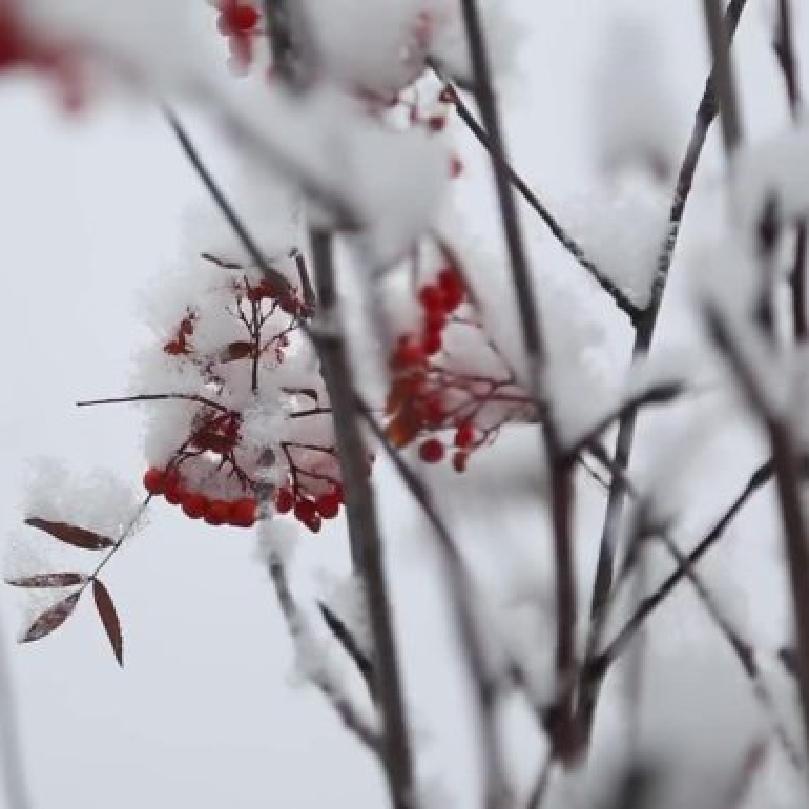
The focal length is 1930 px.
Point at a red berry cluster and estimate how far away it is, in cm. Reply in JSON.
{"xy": [444, 385], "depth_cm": 71.1}
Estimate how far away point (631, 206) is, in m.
0.870
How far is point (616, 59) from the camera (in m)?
0.812
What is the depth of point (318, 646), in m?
0.688
